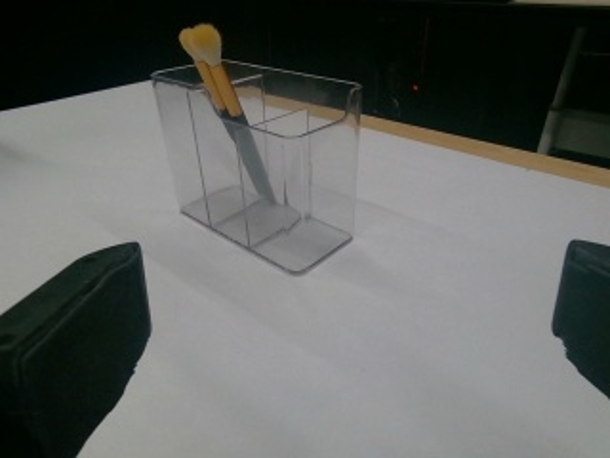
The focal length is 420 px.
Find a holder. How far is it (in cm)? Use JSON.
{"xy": [265, 166], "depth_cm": 22.2}
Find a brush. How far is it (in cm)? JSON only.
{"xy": [231, 113], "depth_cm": 22.1}
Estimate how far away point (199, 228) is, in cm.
29.7
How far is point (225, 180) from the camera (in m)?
0.254
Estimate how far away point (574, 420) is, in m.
0.167
